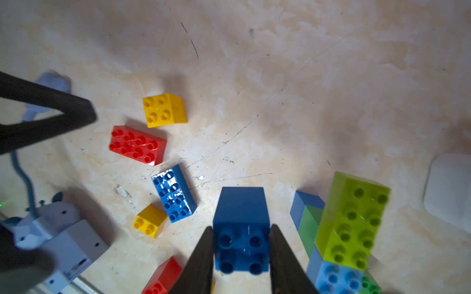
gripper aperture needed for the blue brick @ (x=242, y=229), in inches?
Something like 1.2 inches.
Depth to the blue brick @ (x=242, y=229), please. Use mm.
Estimated at 90 millimeters.
